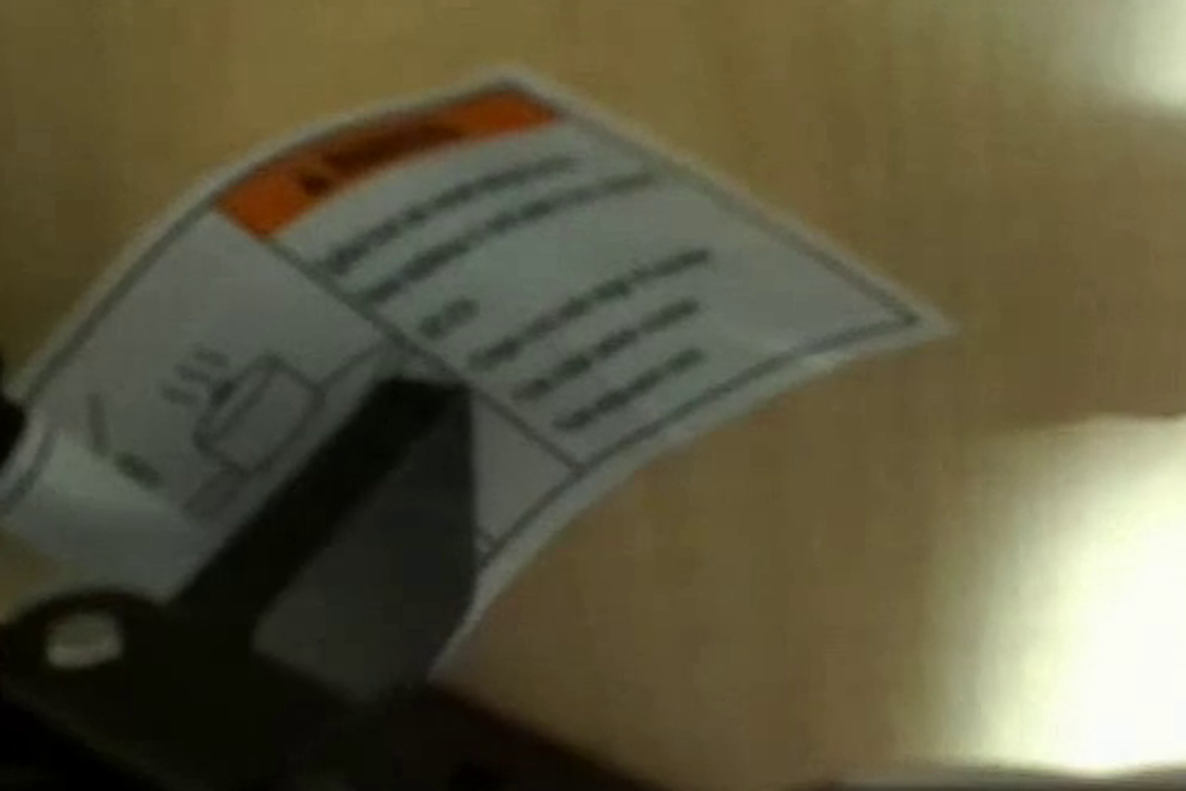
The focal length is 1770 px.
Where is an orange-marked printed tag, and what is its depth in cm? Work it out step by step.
Pixel: (336, 162)
Edge pixels: (231, 216), (527, 94)
Span in pixels = sqrt((527 - 231)**2 + (216 - 94)**2) = 320 px
True span ~ 2.7 cm
Depth = focal length * true span / span in pixels = 1770 * 2.7 / 320 = 14.9 cm
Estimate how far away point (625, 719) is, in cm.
16.5
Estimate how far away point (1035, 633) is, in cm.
18.1
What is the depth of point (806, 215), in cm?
16.1
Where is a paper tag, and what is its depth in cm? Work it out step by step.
Pixel: (466, 239)
Edge pixels: (59, 561), (711, 176)
Span in pixels = sqrt((711 - 59)**2 + (561 - 176)**2) = 757 px
True span ~ 6.2 cm
Depth = focal length * true span / span in pixels = 1770 * 6.2 / 757 = 14.5 cm
